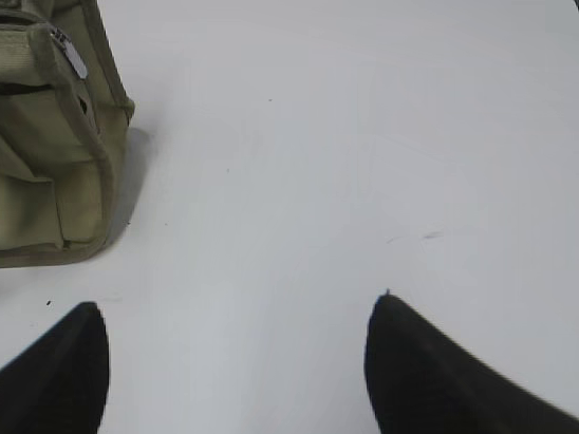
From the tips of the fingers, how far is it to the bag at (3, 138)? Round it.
27 cm

